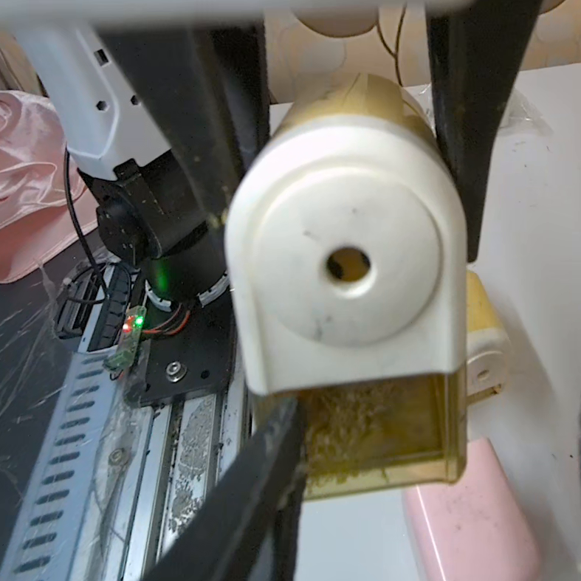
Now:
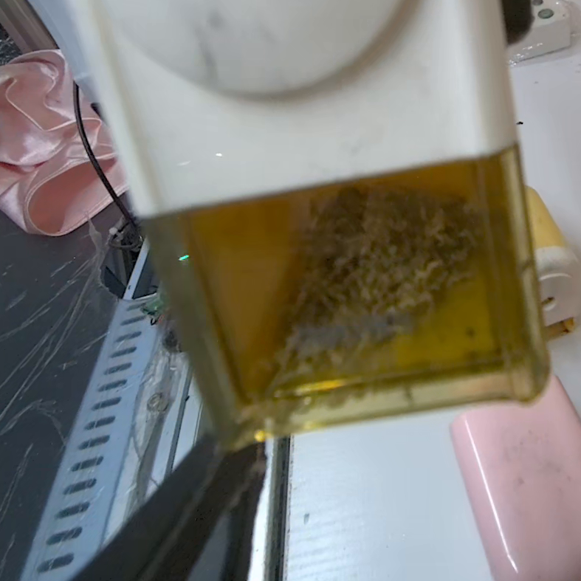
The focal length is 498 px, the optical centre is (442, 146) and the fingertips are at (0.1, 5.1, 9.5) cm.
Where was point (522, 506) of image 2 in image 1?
[458, 546]
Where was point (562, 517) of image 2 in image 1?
[488, 554]
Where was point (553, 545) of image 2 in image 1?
[481, 577]
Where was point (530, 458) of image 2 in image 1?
[466, 509]
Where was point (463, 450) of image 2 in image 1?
[412, 507]
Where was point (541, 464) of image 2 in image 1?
[474, 513]
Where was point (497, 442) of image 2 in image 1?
[441, 497]
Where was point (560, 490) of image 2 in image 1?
[488, 533]
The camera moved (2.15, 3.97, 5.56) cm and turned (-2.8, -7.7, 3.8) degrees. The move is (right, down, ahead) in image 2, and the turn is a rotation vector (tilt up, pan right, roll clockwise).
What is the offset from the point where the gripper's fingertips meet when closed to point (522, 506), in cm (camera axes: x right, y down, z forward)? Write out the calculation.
In image 1: (458, 546)
Lens distortion: small
Corrected for the turn = (458, 546) rotated by (2.8, 7.7, -3.8) degrees = (549, 510)
Disparity in x = 549 - 522 = 27 px
Pixels from centre = 549 - 442 = 107 px
Depth = (focal length * move right - pixels from centre * move ahead) / disparity = (498 * 2.15 - 107 * 5.56) / 27 = (1070.7 - 594.92) / 27 = 475.78 / 27 = 17.6 cm
Right of the camera ~ 2.8 cm
Down from the camera ~ 11.9 cm
Offset = (right, down, depth) - fingertips = (2.8, 11.9, 17.6) - (0.1, 5.1, 9.5) = (2.7, 6.8, 8.1) cm
Is that point where the fingertips would close? no
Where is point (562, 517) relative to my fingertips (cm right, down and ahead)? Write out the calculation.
In image 1: (488, 554)
Lens distortion: small
Corrected for the turn = (488, 554) rotated by (2.8, 7.7, -3.8) degrees = (580, 518)
Disparity in x = 580 - 562 = 18 px
Pixels from centre = 580 - 442 = 138 px
Depth = (focal length * move right - pixels from centre * move ahead) / disparity = (498 * 2.15 - 138 * 5.56) / 18 = (1070.7 - 767.28) / 18 = 303.42 / 18 = 16.9 cm
Right of the camera ~ 4.0 cm
Down from the camera ~ 11.8 cm
Offset = (right, down, depth) - fingertips = (4.0, 11.8, 16.9) - (0.1, 5.1, 9.5) = (3.9, 6.7, 7.4) cm
Is that point where the fingertips would close? no
